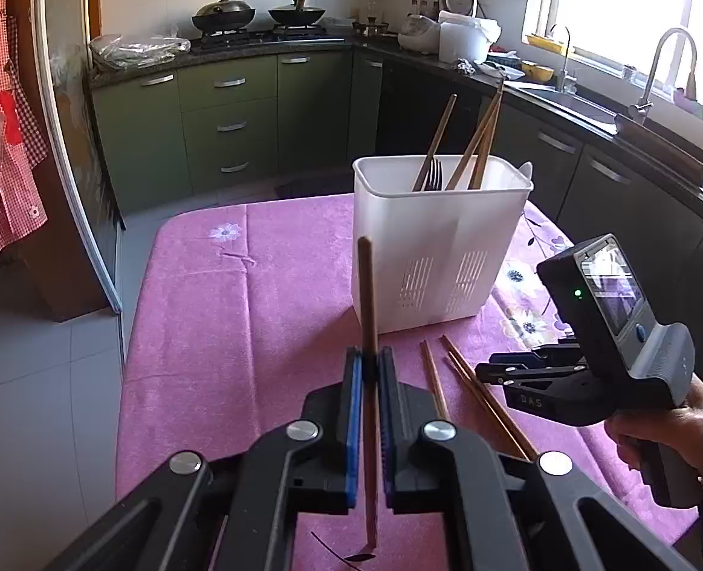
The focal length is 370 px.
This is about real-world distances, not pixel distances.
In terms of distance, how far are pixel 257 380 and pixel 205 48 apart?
67.75 inches

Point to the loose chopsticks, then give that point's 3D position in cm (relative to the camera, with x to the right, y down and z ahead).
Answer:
(483, 397), at (11.6, 10.1, 30.5)

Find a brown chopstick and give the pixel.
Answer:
(367, 295)

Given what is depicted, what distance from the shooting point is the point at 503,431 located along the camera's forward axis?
280 mm

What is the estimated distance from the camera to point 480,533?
5.1cm

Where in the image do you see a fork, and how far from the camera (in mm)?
(434, 173), 299 mm

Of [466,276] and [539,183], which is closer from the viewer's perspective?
[466,276]

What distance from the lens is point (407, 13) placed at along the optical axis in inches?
68.26

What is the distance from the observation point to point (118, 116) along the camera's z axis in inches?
50.30

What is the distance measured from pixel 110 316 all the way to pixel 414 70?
5.075ft

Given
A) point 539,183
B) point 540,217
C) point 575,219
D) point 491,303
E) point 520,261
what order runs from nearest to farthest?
point 491,303 < point 520,261 < point 540,217 < point 575,219 < point 539,183

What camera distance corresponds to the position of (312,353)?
0.34 metres

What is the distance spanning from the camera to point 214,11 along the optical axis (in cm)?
129.7

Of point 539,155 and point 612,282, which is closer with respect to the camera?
point 612,282

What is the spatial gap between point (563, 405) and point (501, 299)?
0.22 metres

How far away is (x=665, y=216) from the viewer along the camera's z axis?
0.64m

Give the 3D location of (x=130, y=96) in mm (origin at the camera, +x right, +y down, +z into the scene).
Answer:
(-971, -798, 1248)

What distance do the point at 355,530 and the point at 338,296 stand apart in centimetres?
23.8

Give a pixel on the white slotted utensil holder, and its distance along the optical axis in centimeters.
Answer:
(441, 258), 30.1 centimeters

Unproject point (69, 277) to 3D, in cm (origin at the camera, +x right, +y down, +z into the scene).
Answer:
(-103.7, -1.7, 107.5)

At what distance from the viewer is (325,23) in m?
1.86
